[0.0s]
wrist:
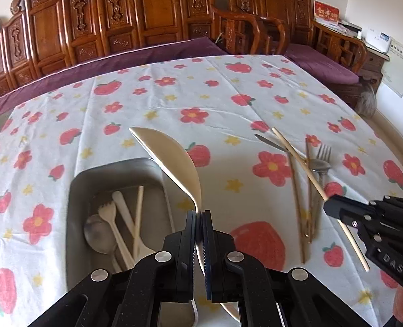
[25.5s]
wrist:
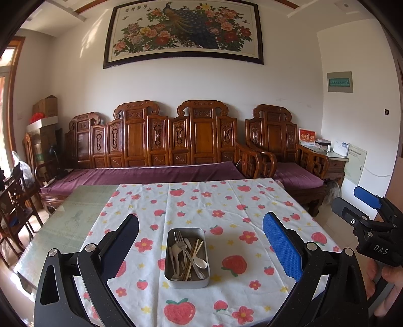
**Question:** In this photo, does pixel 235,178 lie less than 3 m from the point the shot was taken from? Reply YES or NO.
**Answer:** YES.

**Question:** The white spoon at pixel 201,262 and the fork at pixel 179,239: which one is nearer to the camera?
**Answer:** The white spoon.

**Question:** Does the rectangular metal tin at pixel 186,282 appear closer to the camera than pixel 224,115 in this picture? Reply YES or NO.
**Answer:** YES.

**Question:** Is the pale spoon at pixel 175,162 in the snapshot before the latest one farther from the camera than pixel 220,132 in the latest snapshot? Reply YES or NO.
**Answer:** NO.

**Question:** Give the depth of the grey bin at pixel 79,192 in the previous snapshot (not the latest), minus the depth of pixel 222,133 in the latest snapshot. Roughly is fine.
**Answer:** -1.31 m.

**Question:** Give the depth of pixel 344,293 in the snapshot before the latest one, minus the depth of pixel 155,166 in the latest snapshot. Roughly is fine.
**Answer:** -1.33 m.

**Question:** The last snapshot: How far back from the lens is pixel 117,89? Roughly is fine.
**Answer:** 1.34 m.

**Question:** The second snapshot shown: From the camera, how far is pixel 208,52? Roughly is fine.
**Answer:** 1.28 m.

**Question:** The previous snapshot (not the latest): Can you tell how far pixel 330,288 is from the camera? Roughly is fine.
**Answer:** 0.19 m.

